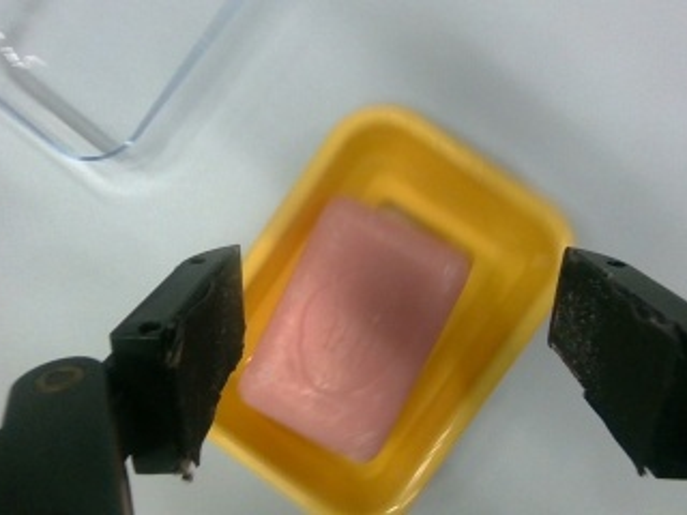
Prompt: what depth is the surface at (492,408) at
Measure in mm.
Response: 186 mm

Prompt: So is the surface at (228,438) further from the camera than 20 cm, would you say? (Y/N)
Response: N

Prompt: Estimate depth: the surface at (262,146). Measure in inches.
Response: 7.6 in

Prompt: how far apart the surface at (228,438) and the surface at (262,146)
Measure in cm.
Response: 11.3 cm

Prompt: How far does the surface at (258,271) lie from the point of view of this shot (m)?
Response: 0.160 m

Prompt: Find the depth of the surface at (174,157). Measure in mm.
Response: 197 mm

